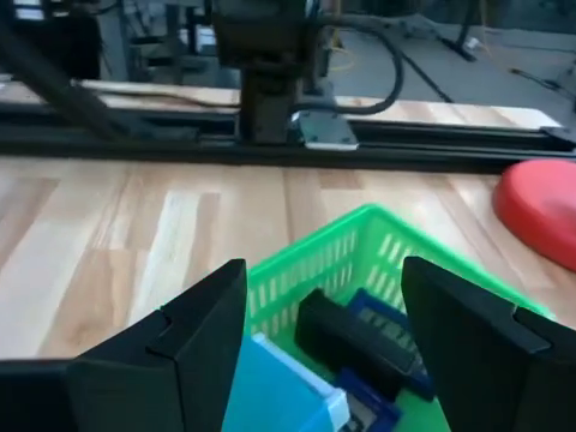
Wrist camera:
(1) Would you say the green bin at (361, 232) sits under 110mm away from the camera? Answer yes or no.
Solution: No.
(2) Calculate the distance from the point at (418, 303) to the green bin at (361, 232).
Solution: 144mm.
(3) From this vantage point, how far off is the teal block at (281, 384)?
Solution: 161mm.
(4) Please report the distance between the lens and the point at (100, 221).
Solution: 292mm.
